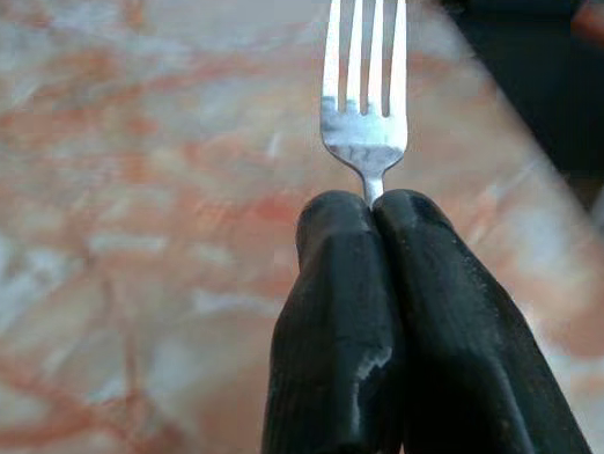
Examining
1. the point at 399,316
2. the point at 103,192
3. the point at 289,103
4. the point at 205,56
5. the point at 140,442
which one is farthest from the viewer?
the point at 205,56

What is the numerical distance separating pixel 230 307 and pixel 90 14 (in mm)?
520

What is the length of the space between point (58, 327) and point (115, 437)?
0.185 feet

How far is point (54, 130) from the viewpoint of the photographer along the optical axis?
324 millimetres

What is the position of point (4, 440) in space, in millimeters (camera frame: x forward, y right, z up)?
(150, -94, -67)

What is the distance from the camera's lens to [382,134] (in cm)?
12.4

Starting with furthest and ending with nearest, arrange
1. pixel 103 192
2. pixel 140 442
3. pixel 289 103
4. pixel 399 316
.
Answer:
1. pixel 289 103
2. pixel 103 192
3. pixel 140 442
4. pixel 399 316

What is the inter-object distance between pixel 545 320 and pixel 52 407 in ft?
0.619

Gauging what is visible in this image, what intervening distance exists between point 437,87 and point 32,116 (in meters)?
0.324

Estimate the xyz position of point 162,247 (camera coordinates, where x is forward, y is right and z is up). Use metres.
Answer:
(0.226, -0.066, -0.010)

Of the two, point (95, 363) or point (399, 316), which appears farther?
point (95, 363)

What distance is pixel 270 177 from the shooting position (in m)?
0.279

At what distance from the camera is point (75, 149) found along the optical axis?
30.1 cm

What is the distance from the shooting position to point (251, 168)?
0.941 ft

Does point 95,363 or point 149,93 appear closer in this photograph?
point 95,363

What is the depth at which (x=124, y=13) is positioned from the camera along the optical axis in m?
0.572

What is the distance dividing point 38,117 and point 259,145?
16.7cm

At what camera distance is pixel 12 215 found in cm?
24.4

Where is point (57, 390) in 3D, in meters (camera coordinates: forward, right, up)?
(0.165, -0.085, -0.057)

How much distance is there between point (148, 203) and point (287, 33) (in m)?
0.354

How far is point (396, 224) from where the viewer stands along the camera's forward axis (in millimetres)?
81

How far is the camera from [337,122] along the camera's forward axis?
0.412 feet

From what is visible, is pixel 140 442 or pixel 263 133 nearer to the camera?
pixel 140 442
